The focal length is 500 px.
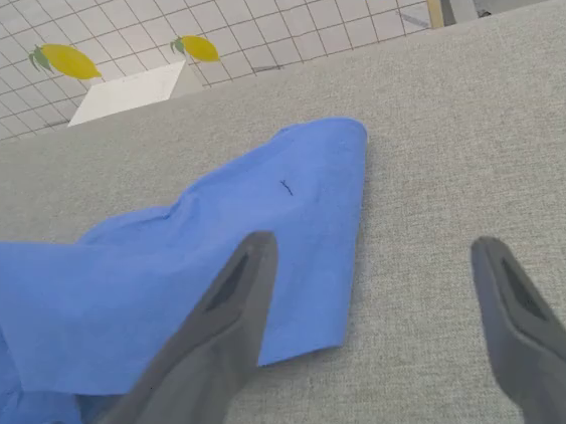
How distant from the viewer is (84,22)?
0.943m

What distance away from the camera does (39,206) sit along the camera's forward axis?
37.4cm

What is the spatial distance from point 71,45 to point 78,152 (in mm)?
675

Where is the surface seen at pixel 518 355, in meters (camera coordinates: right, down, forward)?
(0.038, 0.024, 0.077)

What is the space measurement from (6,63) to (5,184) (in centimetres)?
74.7

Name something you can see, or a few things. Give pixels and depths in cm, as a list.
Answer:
- sleeve (163, 263): 20.3 cm

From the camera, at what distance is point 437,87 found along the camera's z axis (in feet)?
0.958

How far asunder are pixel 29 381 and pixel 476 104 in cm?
24.5

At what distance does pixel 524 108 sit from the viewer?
252mm

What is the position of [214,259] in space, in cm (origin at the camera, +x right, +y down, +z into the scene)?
(-2.6, 1.9, 20.2)

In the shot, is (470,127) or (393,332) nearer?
(393,332)

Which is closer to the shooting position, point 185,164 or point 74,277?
point 74,277

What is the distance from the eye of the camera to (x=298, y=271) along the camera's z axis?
204 millimetres

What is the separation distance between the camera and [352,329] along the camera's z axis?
0.207 metres

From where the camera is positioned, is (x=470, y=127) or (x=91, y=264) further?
(x=470, y=127)

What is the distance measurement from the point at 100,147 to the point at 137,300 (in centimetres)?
24.4

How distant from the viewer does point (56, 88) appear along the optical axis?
3.531ft

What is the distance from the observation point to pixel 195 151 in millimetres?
343
